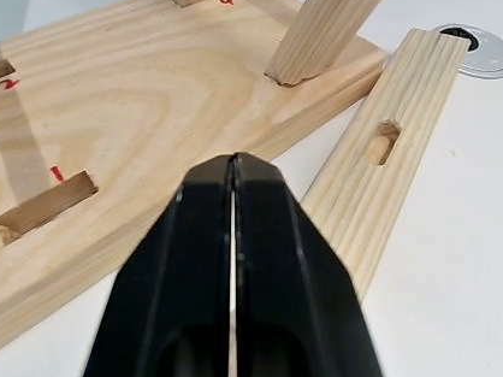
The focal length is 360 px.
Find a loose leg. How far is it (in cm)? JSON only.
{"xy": [378, 169], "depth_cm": 16.3}
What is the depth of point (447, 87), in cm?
20.3
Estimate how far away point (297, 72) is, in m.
0.186
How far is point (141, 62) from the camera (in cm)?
19.3
